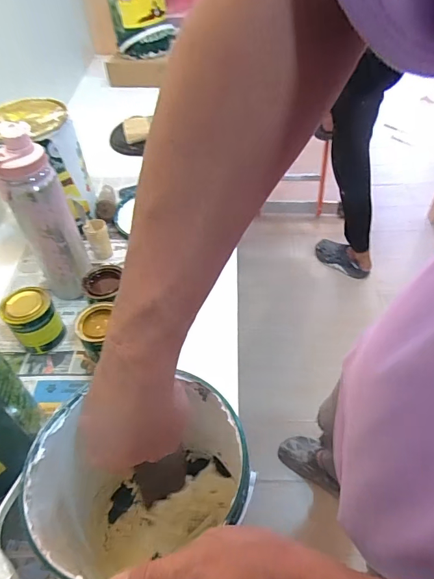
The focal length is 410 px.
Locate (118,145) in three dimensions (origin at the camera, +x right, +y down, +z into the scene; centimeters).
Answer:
(-23.7, -34.4, 103.1)

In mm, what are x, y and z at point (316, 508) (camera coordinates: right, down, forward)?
(297, 656, 1181)

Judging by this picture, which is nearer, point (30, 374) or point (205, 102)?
point (205, 102)

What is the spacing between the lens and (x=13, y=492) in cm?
30.0

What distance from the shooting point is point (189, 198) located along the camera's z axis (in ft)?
0.74

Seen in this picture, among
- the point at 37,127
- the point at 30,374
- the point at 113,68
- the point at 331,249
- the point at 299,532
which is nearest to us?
the point at 30,374

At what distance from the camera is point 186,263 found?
0.784 ft

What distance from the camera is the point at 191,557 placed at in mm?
242

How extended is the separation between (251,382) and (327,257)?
723mm

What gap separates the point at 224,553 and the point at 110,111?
4.361ft

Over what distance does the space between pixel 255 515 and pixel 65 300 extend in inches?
34.51

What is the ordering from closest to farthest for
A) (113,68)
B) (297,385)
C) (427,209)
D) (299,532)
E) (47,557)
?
1. (47,557)
2. (299,532)
3. (113,68)
4. (297,385)
5. (427,209)

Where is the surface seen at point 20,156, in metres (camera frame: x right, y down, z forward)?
(-0.253, -0.170, 0.552)

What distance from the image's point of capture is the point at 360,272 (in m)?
1.79

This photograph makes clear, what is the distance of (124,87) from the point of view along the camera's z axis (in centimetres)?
129.0

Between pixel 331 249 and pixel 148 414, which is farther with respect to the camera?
pixel 331 249

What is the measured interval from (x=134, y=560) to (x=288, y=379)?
1.11m

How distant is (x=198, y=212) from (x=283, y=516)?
1199mm

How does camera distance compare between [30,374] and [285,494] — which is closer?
[30,374]

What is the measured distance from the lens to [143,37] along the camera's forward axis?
1252mm

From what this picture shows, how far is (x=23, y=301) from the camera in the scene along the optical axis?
605 mm

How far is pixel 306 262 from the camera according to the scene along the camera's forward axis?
187.7 centimetres

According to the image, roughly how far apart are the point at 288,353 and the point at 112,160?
91.5 centimetres
